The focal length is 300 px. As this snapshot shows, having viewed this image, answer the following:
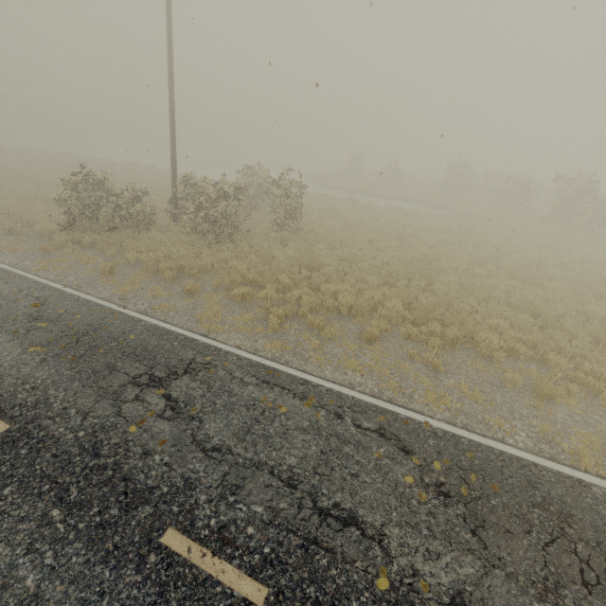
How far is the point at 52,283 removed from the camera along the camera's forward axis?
961cm

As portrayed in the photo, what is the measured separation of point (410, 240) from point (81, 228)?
51.9ft

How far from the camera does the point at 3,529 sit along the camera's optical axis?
12.8 ft

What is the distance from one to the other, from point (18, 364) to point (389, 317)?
926cm

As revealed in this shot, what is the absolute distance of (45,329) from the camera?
7.47 meters

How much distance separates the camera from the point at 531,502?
4688mm

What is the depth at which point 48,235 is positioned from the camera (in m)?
13.3

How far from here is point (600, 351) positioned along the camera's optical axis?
342 inches

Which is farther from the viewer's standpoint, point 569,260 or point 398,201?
point 398,201

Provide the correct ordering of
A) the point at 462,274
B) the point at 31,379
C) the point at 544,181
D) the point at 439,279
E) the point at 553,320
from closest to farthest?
the point at 31,379 < the point at 553,320 < the point at 439,279 < the point at 462,274 < the point at 544,181

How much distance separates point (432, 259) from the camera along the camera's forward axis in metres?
13.3

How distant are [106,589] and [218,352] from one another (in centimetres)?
433

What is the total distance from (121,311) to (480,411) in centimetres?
937

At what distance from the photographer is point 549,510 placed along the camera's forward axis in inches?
181

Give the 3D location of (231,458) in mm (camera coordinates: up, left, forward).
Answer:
(-2528, 1160, 4918)

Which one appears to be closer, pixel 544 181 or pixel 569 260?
pixel 569 260

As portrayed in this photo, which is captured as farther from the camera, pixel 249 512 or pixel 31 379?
pixel 31 379

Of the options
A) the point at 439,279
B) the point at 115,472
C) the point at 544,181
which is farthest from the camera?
the point at 544,181

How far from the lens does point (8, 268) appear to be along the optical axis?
10297 mm

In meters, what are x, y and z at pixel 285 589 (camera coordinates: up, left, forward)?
(-3.38, 0.21, 3.57)

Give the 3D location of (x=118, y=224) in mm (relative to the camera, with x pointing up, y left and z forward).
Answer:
(3595, 8476, 13945)
